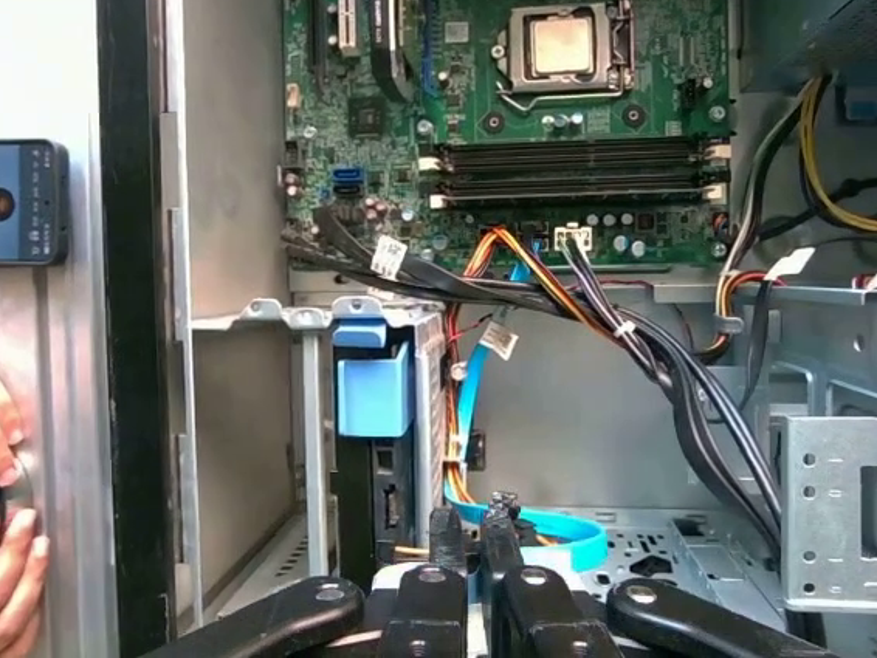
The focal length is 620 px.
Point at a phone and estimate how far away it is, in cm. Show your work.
Location: (2, 186)
Edges: (3, 141), (3, 265)
Size in the image = 265 - 141 = 124 px
Actual size ~ 7.8 cm
Depth = focal length * actual size / size in the image = 620 * 7.8 / 124 = 39.0 cm
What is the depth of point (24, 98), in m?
0.390
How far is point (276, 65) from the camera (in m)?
0.347
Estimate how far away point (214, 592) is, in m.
0.246
